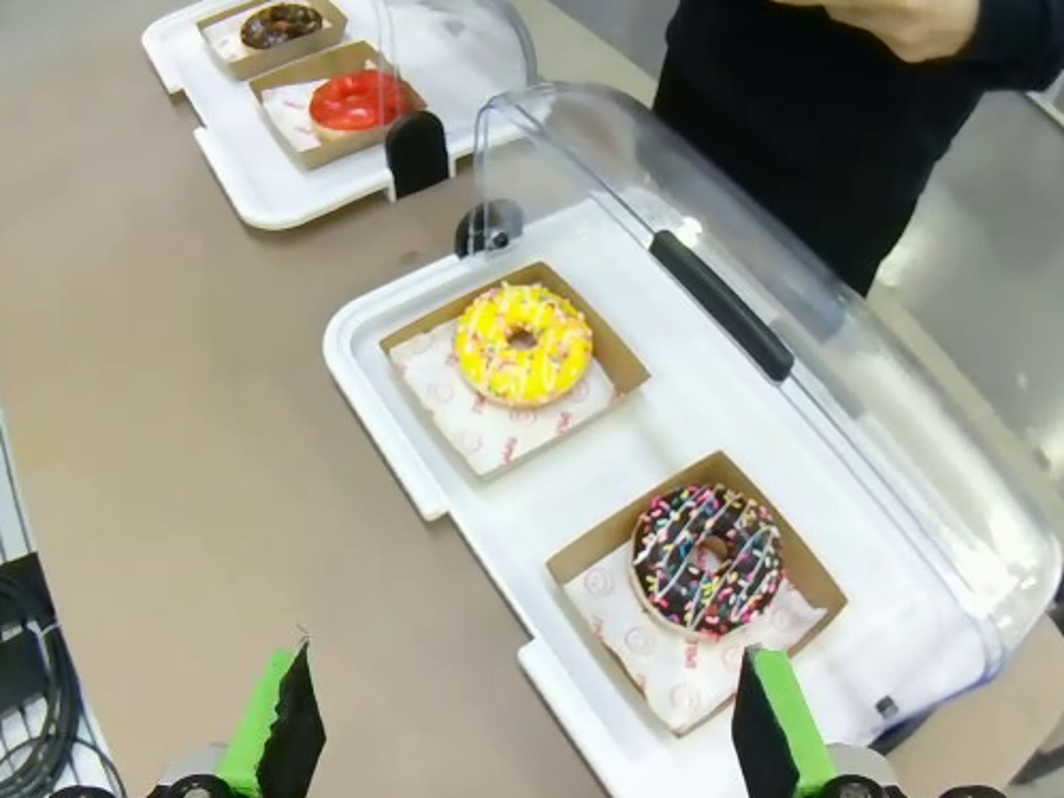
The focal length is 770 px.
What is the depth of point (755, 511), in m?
0.457
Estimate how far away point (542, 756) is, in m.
0.428
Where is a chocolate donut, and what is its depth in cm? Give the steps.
Position in the image: (706, 543)
Edge pixels: (707, 487), (707, 634)
Size in the image = 634 − 487 = 147 px
Actual size ≈ 8.9 cm
Distance from the camera = focal length × actual size / size in the image = 770 × 8.9 / 147 = 46.6 cm
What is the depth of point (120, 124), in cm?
70.0
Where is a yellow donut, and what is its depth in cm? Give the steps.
Position in the image: (525, 342)
Edge pixels: (476, 299), (568, 391)
Size in the image = √((568 − 476)² + (391 − 299)²) = 130 px
Actual size ≈ 9.3 cm
Distance from the camera = focal length × actual size / size in the image = 770 × 9.3 / 130 = 55.1 cm
